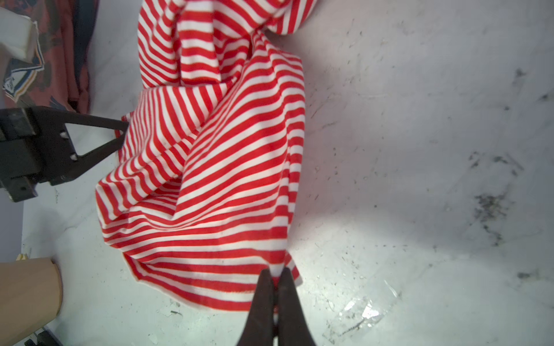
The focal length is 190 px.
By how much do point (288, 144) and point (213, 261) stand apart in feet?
0.30

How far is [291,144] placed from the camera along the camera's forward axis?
12.0cm

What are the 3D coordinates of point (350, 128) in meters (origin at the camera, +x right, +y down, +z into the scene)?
(0.056, -0.027, 0.142)

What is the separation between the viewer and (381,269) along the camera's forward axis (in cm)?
13.3

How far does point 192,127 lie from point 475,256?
20.2 centimetres

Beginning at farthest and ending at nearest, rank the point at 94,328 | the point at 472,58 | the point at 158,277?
the point at 94,328
the point at 158,277
the point at 472,58

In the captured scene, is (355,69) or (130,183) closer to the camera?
(355,69)

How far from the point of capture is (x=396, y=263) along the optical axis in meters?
0.13

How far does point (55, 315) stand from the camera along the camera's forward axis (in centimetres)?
34.2

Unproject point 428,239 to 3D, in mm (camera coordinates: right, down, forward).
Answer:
(97, 42, 122)

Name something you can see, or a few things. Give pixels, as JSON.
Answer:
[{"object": "hem", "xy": [199, 303]}]

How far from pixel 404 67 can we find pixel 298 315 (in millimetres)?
148

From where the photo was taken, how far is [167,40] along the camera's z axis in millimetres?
134

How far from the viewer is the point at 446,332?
0.12 meters

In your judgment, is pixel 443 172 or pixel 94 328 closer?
pixel 443 172

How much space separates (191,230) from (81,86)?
0.32 meters

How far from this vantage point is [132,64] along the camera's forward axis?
0.26 metres

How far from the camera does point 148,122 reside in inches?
6.51
